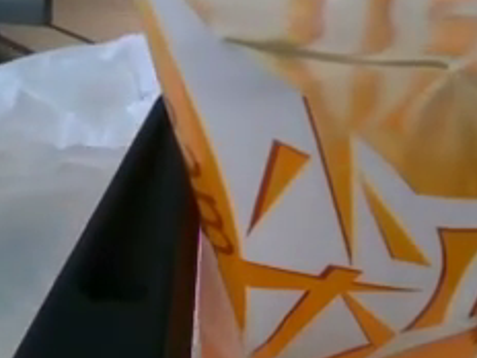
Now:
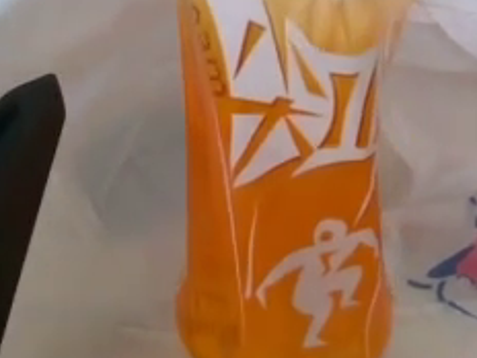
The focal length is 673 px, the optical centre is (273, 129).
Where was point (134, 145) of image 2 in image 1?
out of view
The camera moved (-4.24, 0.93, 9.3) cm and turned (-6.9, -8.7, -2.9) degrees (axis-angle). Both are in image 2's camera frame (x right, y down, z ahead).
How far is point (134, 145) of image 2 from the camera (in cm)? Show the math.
In image 1: out of view, so can't triangulate
Estimated depth: about 23.3 cm
